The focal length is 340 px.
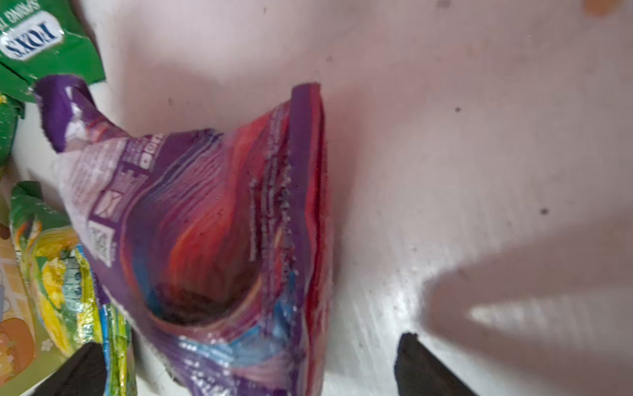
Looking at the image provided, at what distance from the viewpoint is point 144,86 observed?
14.0 cm

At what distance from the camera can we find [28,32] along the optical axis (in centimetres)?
13.8

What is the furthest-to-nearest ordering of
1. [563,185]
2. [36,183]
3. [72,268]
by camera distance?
1. [36,183]
2. [72,268]
3. [563,185]

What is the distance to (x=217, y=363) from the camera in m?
0.089

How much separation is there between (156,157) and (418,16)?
0.269 ft

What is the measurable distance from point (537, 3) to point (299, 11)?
0.180 ft

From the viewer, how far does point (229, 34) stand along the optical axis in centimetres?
10.9

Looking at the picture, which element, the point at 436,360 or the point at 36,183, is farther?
the point at 36,183

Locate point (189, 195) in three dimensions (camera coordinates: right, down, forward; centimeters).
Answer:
(-3.7, -0.1, 9.2)

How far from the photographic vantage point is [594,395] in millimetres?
98

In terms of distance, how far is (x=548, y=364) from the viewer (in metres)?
0.101

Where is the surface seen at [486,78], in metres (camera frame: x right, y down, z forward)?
(0.037, -0.026, 0.085)

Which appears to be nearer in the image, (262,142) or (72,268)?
(262,142)

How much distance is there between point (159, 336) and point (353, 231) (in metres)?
0.066

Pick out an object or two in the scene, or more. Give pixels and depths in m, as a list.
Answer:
- purple packet (215,241): 0.087 m

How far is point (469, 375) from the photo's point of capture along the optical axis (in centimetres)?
11.2

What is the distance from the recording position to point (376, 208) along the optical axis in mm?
108

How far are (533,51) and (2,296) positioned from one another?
0.330 metres
